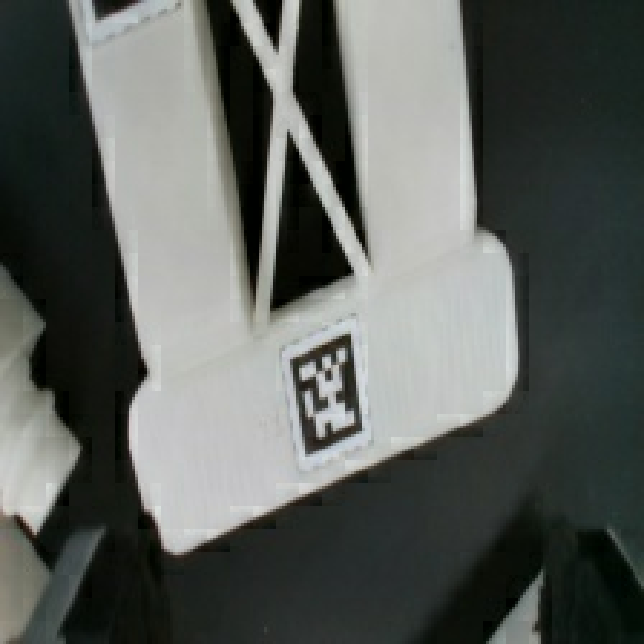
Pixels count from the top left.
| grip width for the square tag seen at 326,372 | 2.5 centimeters. |
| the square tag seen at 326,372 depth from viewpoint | 14.5 centimeters. |
